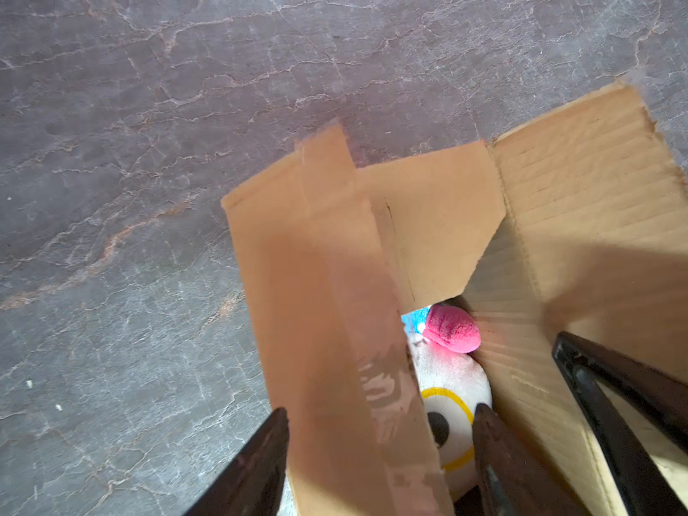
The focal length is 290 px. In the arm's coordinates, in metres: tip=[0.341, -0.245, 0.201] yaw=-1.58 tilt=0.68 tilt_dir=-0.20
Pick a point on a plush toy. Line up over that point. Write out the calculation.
Plush toy: pixel (442, 330)
Going straight down, the gripper lands at: (347, 354)
Error right in the image ≈ 0.059 m
Error up in the image ≈ 0.025 m
Image right, in the arm's axes = (cos(yaw), sin(yaw)) = (cos(-1.58), sin(-1.58)) = (-0.009, -1.000)
Image up, in the arm's axes = (-sin(yaw), cos(yaw)) = (1.000, -0.009)
Move = error right × image right + error up × image up = 0.059 × (-0.009, -1.000) + 0.025 × (1.000, -0.009) = (0.024, -0.059) m
New position = tip + move = (0.341, -0.245) + (0.024, -0.059) = (0.365, -0.304) m
Length of the move = √(0.024² + (-0.059)²) = 0.064 m
Lined up before the move (within 0.02 m)? 0.064 ≥ 0.02, so no
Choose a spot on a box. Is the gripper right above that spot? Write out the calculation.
Box: pixel (551, 222)
Going straight down, the gripper lands at: (347, 354)
Error right in the image ≈ 0.086 m
Error up in the image ≈ 0.074 m
Image right, in the arm's axes = (cos(yaw), sin(yaw)) = (cos(-1.58), sin(-1.58)) = (-0.009, -1.000)
Image up, in the arm's axes = (-sin(yaw), cos(yaw)) = (1.000, -0.009)
Move = error right × image right + error up × image up = 0.086 × (-0.009, -1.000) + 0.074 × (1.000, -0.009) = (0.073, -0.087) m
New position = tip + move = (0.341, -0.245) + (0.073, -0.087) = (0.414, -0.332) m
Length of the move = √(0.073² + (-0.087)²) = 0.114 m
Lined up (within 0.02 m)? 0.114 ≥ 0.02, so no
